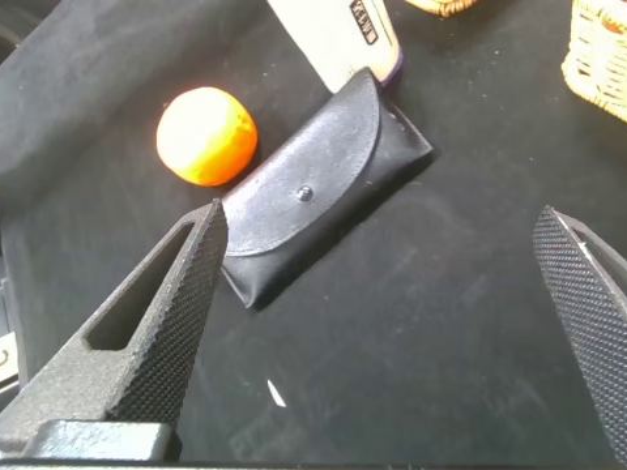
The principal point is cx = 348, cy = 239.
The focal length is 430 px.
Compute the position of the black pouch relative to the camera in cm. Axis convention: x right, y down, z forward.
(0.7, -5.9, 26.6)
